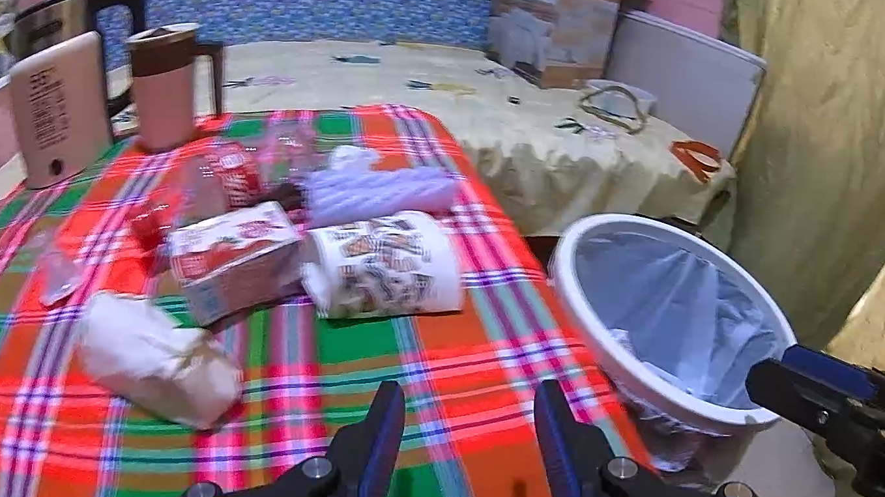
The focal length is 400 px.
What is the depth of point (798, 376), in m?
0.108
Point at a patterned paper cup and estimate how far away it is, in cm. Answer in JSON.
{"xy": [386, 266], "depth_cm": 20.8}
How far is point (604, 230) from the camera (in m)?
0.355
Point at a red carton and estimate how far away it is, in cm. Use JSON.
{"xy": [232, 260], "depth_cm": 18.1}
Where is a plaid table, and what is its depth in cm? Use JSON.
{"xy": [278, 426], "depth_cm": 15.6}
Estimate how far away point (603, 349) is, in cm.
22.9
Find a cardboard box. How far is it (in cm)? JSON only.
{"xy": [552, 9], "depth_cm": 101.7}
